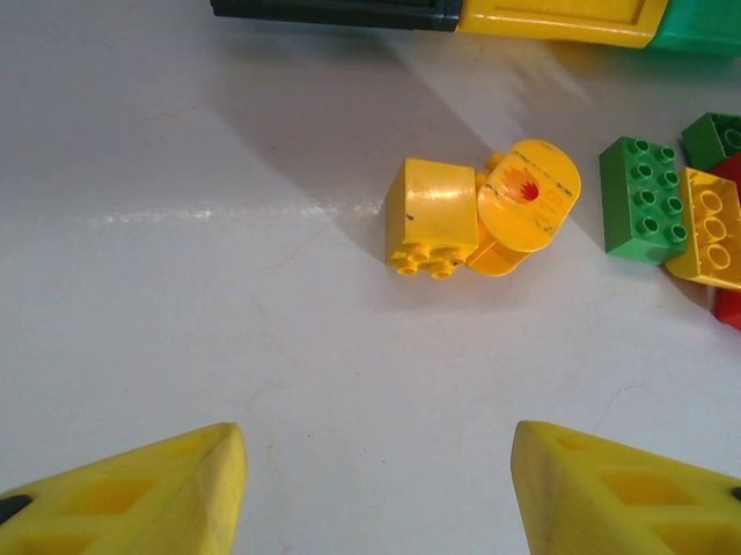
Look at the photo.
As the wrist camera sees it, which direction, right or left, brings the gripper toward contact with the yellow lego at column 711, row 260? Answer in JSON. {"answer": "right"}
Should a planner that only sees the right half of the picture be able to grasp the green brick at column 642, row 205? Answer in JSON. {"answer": "yes"}
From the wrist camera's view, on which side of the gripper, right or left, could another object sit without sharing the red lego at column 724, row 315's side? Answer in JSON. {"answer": "left"}
